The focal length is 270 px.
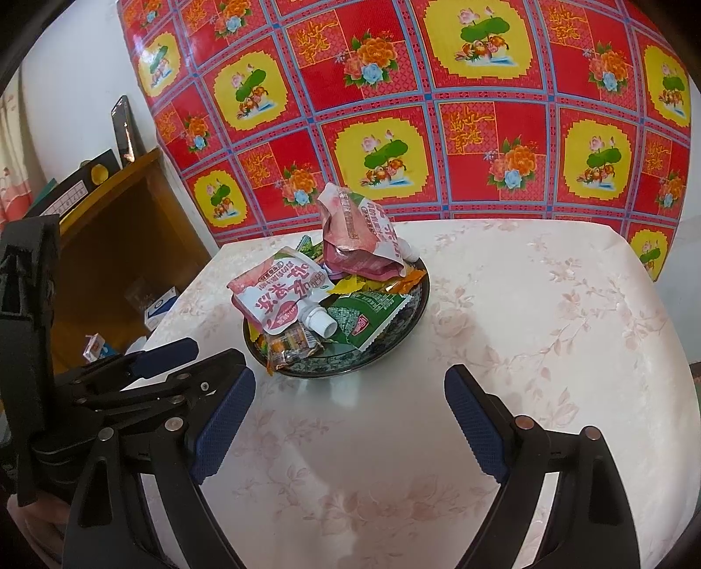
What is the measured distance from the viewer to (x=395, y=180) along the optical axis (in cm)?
32.2

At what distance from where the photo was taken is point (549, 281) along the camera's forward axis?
197 millimetres

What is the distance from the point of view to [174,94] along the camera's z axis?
0.887ft

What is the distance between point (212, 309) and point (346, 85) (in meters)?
0.320

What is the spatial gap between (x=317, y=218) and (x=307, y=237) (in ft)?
0.384

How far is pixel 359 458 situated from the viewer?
0.148m

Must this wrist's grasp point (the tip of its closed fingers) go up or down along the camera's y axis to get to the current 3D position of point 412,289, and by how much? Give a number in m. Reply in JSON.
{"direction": "up", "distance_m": 0.040}

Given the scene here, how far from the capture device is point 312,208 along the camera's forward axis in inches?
15.30

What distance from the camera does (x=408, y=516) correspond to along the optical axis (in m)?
0.112

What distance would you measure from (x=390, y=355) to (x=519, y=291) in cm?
12.7

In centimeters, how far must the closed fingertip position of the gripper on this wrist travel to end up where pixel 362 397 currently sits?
6.3

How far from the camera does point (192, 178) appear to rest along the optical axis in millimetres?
398

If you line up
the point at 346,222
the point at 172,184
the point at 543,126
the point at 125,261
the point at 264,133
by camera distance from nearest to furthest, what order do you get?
the point at 346,222 → the point at 543,126 → the point at 264,133 → the point at 172,184 → the point at 125,261

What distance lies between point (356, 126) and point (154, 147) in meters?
0.395

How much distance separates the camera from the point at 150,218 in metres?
0.439

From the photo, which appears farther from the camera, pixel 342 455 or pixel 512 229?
pixel 512 229

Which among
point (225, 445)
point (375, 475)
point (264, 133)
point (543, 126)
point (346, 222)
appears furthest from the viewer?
point (264, 133)

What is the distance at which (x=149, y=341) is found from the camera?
0.298 m

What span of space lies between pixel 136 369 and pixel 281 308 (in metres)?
0.121

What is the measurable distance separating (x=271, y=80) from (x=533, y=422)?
0.398 meters

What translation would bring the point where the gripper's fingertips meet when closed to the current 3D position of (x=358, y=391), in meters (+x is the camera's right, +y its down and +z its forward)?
(0.003, 0.034, 0.055)

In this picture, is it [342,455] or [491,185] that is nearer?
[342,455]

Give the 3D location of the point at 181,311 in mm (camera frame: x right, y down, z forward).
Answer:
(-243, 26, 328)

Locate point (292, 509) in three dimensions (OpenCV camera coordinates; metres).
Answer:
(-0.038, 0.138, 0.128)

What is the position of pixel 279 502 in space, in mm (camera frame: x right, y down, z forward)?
(-47, 137, 132)

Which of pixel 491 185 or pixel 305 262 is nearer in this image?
pixel 305 262

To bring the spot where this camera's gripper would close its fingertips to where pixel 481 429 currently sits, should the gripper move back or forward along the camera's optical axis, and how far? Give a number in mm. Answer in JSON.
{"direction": "back", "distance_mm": 54}
